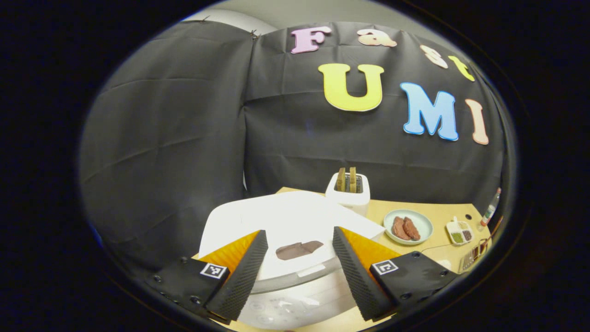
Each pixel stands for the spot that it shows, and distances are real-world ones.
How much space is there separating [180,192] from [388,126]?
1179mm

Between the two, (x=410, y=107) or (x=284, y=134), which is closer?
(x=410, y=107)

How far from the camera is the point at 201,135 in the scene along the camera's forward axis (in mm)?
711

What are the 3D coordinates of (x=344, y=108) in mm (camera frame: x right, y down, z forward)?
(246, -345, 663)

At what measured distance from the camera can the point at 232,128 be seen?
0.895 meters

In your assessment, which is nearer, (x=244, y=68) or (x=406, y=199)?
(x=406, y=199)

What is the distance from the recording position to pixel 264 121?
0.894 metres

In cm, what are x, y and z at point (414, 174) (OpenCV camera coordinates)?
(62.7, 3.9, 59.4)

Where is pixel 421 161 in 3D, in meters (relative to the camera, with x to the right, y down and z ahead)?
(0.652, -0.043, 0.555)

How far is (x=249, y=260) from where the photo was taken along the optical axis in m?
0.086

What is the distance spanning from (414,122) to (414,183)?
1.197 feet

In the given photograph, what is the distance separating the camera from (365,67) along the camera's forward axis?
53.9 cm

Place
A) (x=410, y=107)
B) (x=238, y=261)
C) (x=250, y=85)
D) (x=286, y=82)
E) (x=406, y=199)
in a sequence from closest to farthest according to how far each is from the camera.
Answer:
(x=238, y=261) < (x=410, y=107) < (x=406, y=199) < (x=286, y=82) < (x=250, y=85)

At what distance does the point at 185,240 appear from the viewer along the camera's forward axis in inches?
24.68

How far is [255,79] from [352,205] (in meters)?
1.071

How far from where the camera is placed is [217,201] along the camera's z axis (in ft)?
2.852

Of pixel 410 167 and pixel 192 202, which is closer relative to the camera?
pixel 410 167

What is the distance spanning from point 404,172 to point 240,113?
1.115 metres

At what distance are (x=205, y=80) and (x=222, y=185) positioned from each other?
2.609 feet

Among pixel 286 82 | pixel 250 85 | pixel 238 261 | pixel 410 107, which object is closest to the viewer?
pixel 238 261

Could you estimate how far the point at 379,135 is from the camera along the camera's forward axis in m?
0.639

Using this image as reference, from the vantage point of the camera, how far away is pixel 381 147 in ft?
2.129

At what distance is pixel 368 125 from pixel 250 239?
0.742 meters
